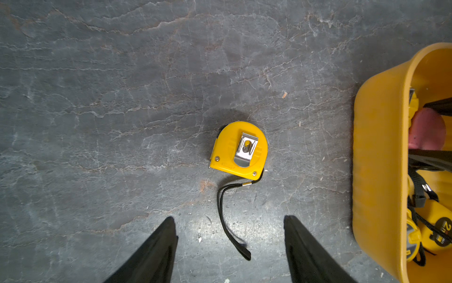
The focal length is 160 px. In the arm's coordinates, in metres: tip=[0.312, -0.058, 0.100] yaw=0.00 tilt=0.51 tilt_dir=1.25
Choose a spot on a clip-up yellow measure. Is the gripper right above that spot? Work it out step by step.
Clip-up yellow measure: at (240, 147)
Spot straight below the gripper: (214, 185)
Error right in the picture ≈ 0.025 m
Error up in the picture ≈ 0.042 m
Picture right, in the arm's axes = (cos(yaw), sin(yaw)) = (cos(0.00), sin(0.00)) = (1.000, 0.000)
Picture up, in the arm's axes = (-sin(yaw), cos(yaw)) = (0.000, 1.000)
Move = error right × picture right + error up × picture up = 0.025 × (1.000, 0.000) + 0.042 × (0.000, 1.000) = (0.025, 0.042) m
Target = tip + move = (0.312, -0.058) + (0.025, 0.042) = (0.337, -0.016) m
Length of the move = √(0.025² + 0.042²) = 0.049 m
Lined up (within 0.02 m)? 0.049 ≥ 0.02, so no
